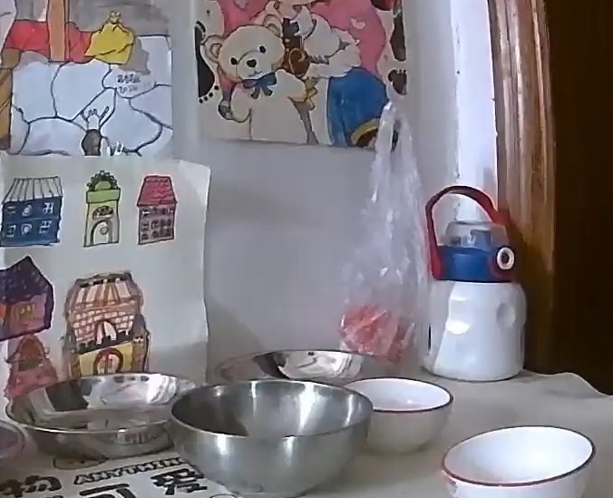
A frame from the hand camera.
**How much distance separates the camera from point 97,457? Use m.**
Approx. 0.439 m

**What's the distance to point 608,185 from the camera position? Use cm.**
Approx. 76.1 cm

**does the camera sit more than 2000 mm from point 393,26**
Nope

